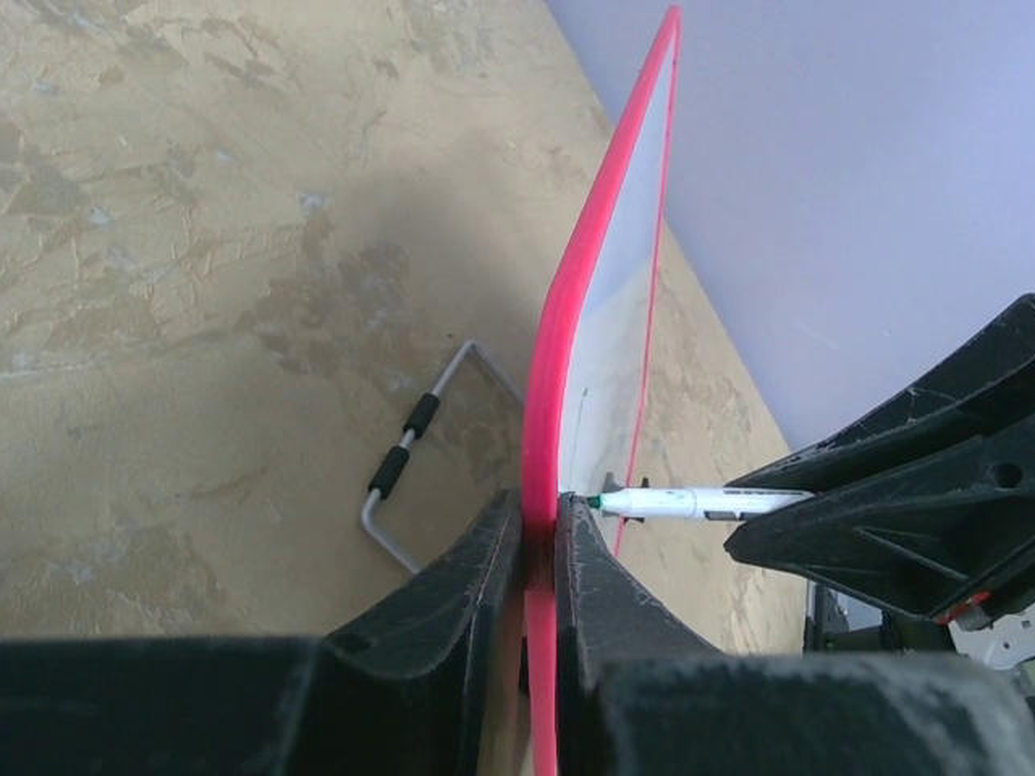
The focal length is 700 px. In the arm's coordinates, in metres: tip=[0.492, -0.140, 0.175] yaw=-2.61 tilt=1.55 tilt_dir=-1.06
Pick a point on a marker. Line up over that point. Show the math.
Marker: pixel (636, 501)
Where the gripper would land: (177, 666)
Error right in the picture ~ 0.047 m
Error up in the picture ~ 0.025 m
Picture right, in the arm's axes = (cos(yaw), sin(yaw)) = (cos(-2.61), sin(-2.61)) = (-0.862, -0.507)
Picture up, in the arm's axes = (-sin(yaw), cos(yaw)) = (0.507, -0.862)
Move = error right * picture right + error up * picture up = 0.047 * (-0.862, -0.507) + 0.025 * (0.507, -0.862) = (-0.028, -0.045) m
Goal = tip + move = (0.492, -0.140) + (-0.028, -0.045) = (0.464, -0.185) m
Length of the move = sqrt((-0.028)**2 + (-0.045)**2) = 0.053 m
Already lined up (within 0.02 m)? 0.053 >= 0.02, so no
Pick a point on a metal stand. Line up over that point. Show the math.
Metal stand: pixel (388, 472)
Where the gripper would land: (177, 666)
Error right in the picture ~ 0.062 m
Error up in the picture ~ 0.106 m
Picture right, in the arm's axes = (cos(yaw), sin(yaw)) = (cos(-2.61), sin(-2.61)) = (-0.862, -0.507)
Picture up, in the arm's axes = (-sin(yaw), cos(yaw)) = (0.507, -0.862)
Move = error right * picture right + error up * picture up = 0.062 * (-0.862, -0.507) + 0.106 * (0.507, -0.862) = (0.000, -0.123) m
Goal = tip + move = (0.492, -0.140) + (0.000, -0.123) = (0.492, -0.263) m
Length of the move = sqrt(0.000**2 + (-0.123)**2) = 0.123 m
Already lined up (within 0.02 m)? 0.123 >= 0.02, so no
